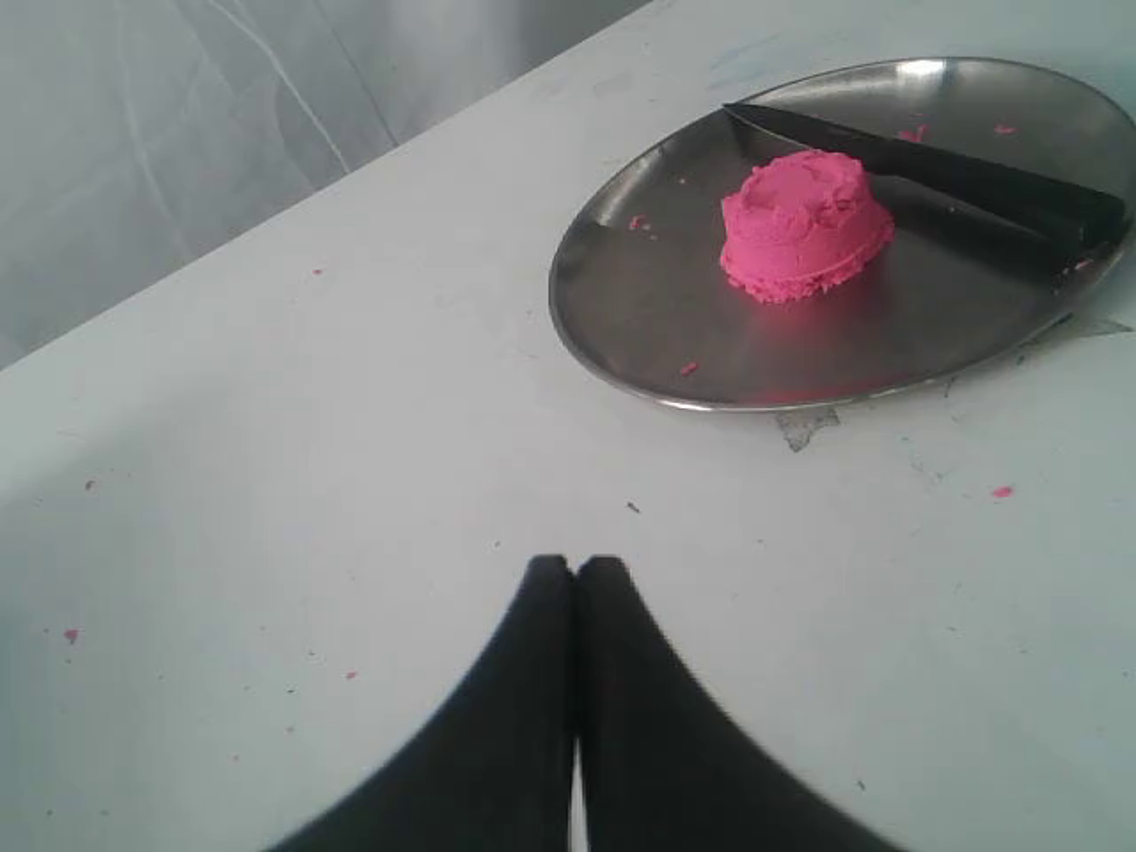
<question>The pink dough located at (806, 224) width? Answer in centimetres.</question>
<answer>7.0 centimetres.</answer>
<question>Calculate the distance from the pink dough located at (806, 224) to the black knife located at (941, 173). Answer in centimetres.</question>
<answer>6.1 centimetres.</answer>
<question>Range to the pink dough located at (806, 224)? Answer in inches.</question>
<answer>14.3 inches.</answer>
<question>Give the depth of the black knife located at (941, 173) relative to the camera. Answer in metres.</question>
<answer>0.368 metres.</answer>
